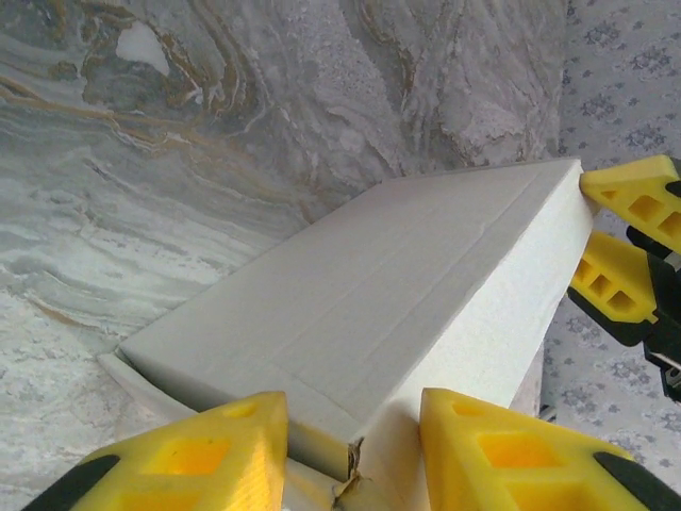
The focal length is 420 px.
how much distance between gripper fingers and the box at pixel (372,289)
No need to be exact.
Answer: 6 centimeters
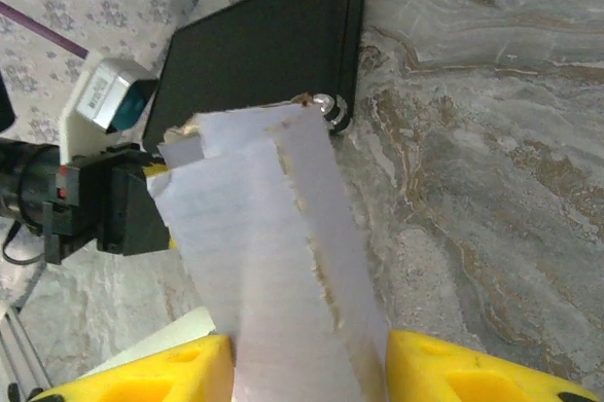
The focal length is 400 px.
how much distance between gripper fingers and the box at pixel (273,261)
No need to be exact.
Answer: 3 centimeters
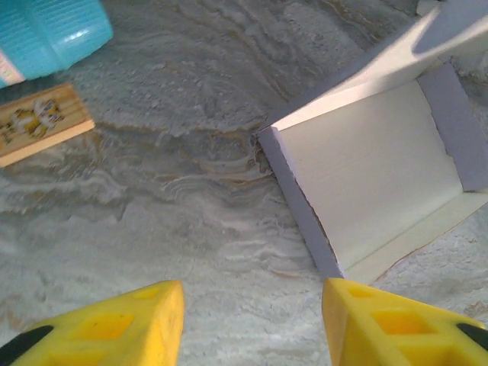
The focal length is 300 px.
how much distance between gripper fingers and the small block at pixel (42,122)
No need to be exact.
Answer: 17 centimeters
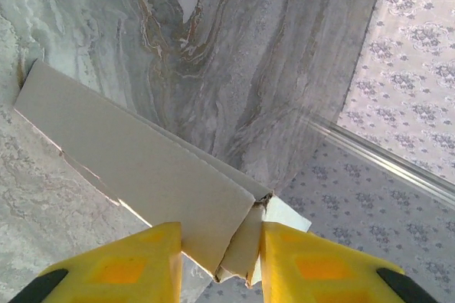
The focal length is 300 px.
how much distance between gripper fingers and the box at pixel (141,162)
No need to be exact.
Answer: 4 centimeters
